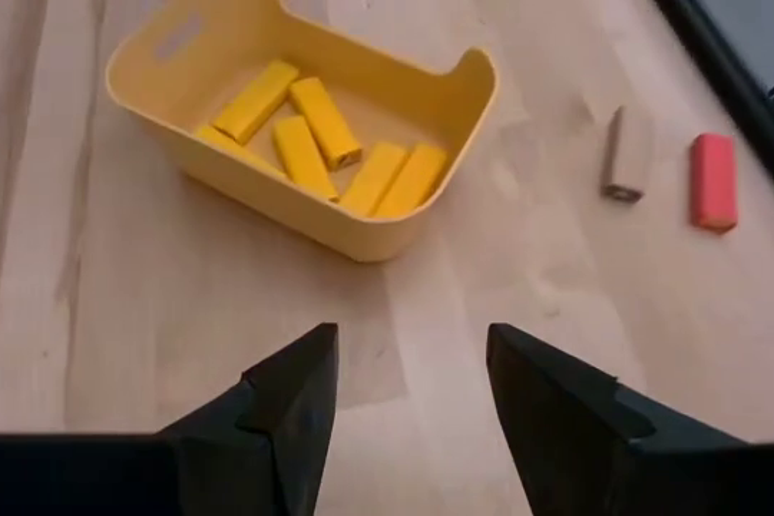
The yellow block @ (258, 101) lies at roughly 32.1 centimetres from the camera.
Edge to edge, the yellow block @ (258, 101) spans 2.6 centimetres.
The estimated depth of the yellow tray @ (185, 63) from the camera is 30.1 centimetres.
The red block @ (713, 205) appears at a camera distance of 30.8 centimetres.
